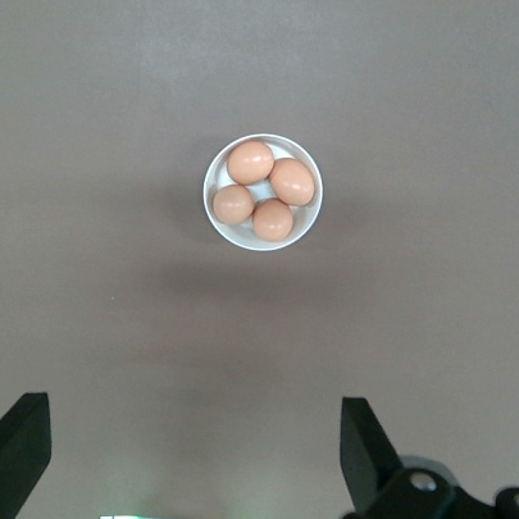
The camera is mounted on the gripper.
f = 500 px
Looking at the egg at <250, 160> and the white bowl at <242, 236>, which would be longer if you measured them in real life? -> white bowl
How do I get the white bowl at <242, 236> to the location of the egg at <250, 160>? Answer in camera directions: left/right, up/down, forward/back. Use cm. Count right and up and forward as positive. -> (+0.7, +7.5, -2.4)
